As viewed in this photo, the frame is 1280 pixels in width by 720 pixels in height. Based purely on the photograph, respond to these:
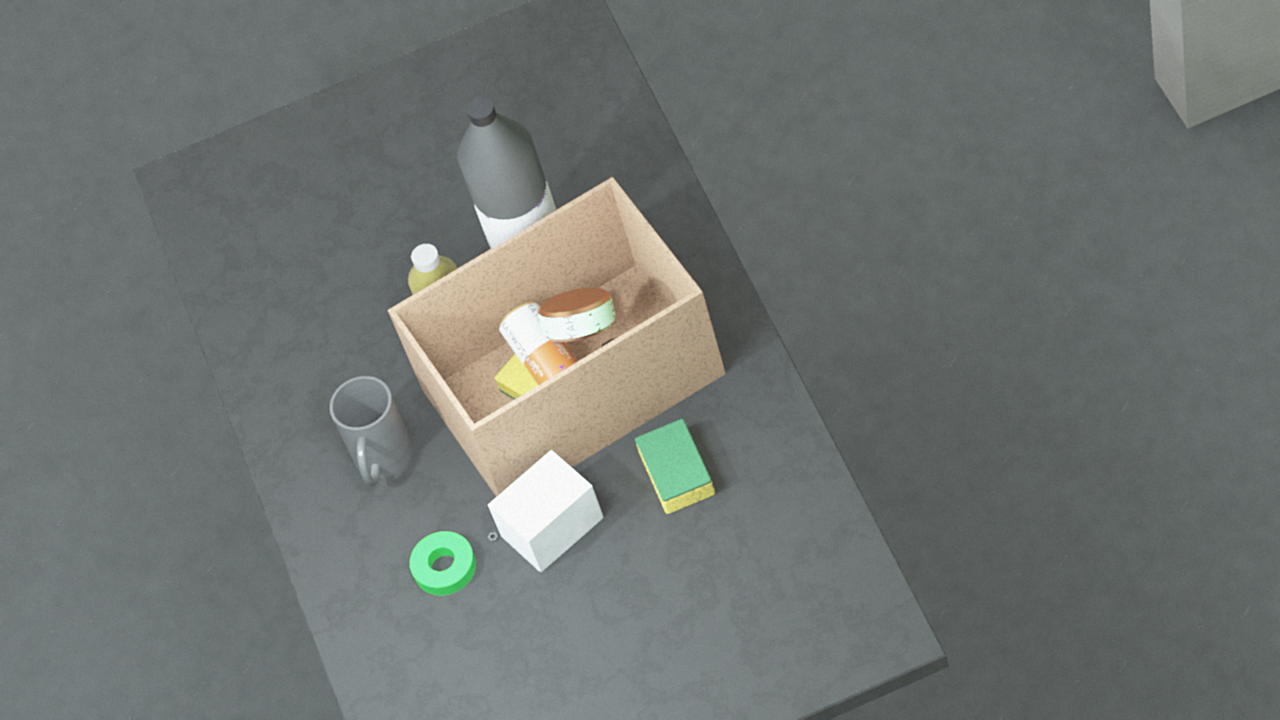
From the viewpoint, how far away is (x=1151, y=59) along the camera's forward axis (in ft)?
15.283

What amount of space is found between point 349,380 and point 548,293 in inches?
10.38

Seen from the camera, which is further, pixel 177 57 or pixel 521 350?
pixel 177 57

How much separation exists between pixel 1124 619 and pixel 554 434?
976 millimetres

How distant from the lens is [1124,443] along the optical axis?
4.316m

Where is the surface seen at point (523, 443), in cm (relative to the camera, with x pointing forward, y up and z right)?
(356.1, -9.4, -13.0)

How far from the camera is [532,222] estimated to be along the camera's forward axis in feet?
12.057

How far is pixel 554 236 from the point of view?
3.657 m

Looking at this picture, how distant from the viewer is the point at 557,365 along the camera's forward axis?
361.2 cm

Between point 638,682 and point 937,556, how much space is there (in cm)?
89.3

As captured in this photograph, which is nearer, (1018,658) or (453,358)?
(453,358)

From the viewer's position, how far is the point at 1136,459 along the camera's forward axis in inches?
169.26

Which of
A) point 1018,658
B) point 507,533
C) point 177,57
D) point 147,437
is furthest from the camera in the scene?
point 177,57

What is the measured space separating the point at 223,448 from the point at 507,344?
0.944m

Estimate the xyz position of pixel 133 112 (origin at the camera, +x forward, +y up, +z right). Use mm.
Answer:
(4946, 385, -788)

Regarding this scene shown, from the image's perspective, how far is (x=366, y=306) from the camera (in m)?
3.821

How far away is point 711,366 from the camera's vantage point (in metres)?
3.652
